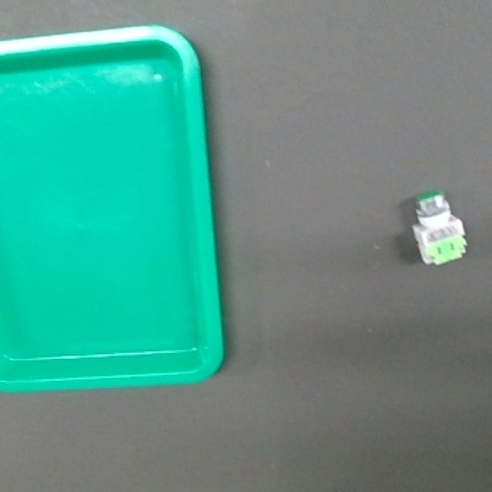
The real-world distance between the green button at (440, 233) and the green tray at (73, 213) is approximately 0.344 m.
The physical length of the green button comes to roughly 0.064 m.
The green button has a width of 0.042 m.
